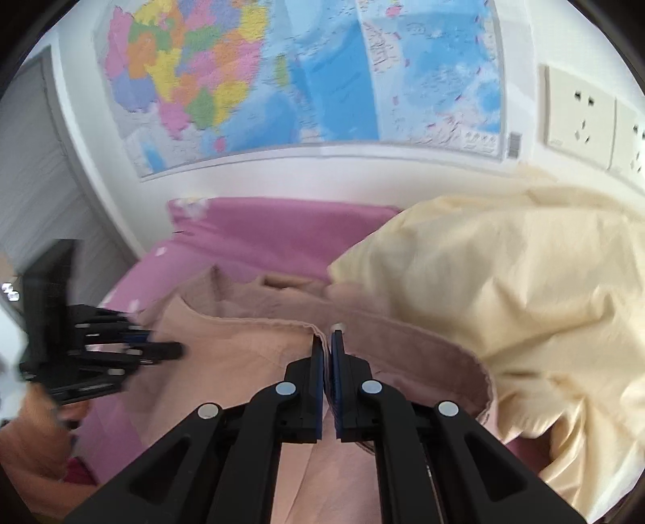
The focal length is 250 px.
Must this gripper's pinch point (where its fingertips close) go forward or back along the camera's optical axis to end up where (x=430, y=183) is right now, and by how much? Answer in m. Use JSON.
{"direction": "forward", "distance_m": 0.115}

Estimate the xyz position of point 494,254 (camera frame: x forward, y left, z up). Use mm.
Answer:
(142, -118, 15)

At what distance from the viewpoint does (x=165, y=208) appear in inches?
24.56

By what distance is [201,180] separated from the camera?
0.439 metres

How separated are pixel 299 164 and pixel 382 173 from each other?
0.117 m

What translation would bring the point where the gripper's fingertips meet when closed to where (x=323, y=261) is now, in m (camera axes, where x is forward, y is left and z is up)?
(0.250, 0.002, 0.059)

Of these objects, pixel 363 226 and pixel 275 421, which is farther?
pixel 363 226

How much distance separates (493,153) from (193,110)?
1.439 ft

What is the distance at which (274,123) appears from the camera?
0.907 ft

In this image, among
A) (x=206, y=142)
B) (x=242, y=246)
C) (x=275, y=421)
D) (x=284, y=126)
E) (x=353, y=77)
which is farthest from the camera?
(x=242, y=246)

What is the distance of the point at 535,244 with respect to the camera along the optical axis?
0.407 feet

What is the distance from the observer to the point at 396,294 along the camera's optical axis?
7.99 inches

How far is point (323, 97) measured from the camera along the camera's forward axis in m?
0.224

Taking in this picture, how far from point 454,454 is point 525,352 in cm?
13.1

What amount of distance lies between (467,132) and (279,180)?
0.267 meters

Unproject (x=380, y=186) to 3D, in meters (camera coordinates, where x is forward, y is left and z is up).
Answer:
(0.281, -0.069, 0.108)

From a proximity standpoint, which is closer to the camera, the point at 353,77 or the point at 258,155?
the point at 353,77

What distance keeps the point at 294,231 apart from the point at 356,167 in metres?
0.150

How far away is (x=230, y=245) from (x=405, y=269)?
0.381 metres

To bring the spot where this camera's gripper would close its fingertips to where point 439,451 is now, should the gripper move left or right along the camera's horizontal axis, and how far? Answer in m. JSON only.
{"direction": "right", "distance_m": 0.033}

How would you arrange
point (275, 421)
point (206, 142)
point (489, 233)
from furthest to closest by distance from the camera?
1. point (206, 142)
2. point (489, 233)
3. point (275, 421)

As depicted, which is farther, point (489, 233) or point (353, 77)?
point (353, 77)

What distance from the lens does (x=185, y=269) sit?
44.0 centimetres

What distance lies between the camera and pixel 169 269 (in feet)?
1.444

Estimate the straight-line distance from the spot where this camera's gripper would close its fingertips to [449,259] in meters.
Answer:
0.113

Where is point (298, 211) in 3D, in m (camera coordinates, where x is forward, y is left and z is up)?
(0.359, 0.038, 0.096)

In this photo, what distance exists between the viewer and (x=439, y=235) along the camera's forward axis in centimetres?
17.9
